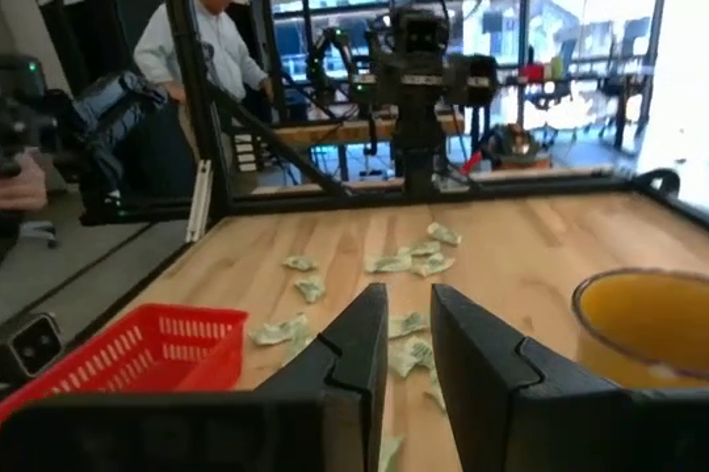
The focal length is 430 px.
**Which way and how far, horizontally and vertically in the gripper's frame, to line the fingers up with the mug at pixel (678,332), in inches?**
To center the mug at pixel (678,332) on the tool axis, the gripper moves 7.3 inches to the right and 4.0 inches down.

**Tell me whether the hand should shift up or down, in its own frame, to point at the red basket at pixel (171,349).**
In the end effector's frame, pointing straight at the red basket at pixel (171,349) requires the gripper to move down.

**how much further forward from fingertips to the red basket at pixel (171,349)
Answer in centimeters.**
About 22.6 centimeters.

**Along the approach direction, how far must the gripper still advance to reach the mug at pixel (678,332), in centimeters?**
14.0 centimeters or so.

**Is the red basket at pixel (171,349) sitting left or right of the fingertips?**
Should be left.

